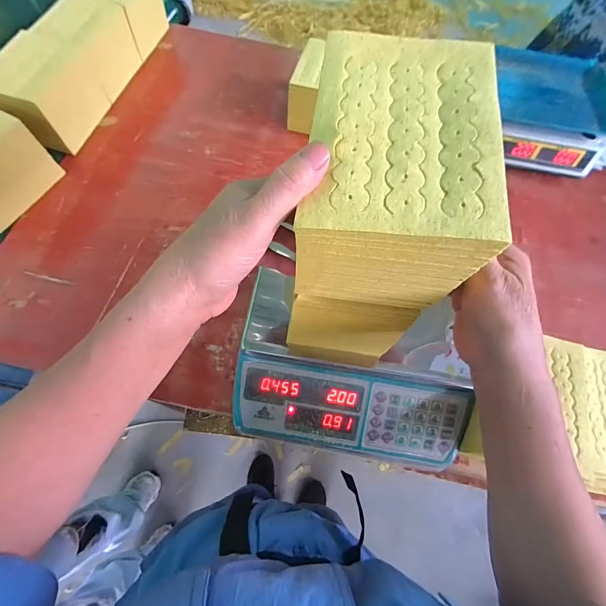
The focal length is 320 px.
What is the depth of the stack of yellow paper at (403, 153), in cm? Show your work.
Opposite edges: (398, 36), (398, 307)
True span ≈ 20.8 cm
Apparent span = 307 - 36 = 271 px
Depth = focal length × true span / apparent span = 320 × 20.8 / 271 = 24.6 cm
